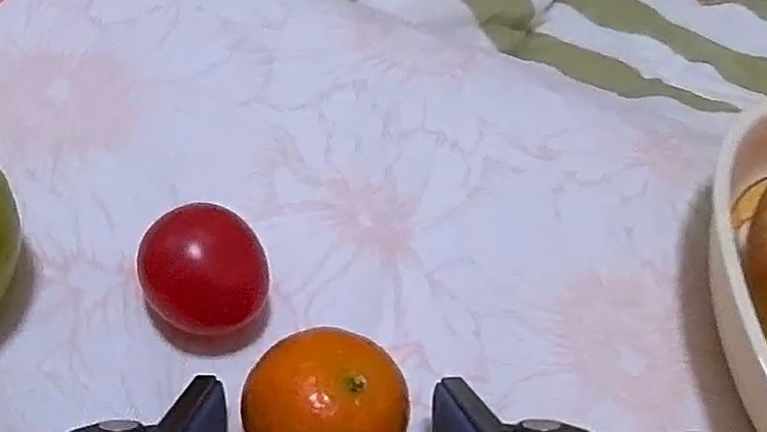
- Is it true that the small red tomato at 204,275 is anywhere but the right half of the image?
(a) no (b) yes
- (b) yes
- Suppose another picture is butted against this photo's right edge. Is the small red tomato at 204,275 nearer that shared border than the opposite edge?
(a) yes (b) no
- (b) no
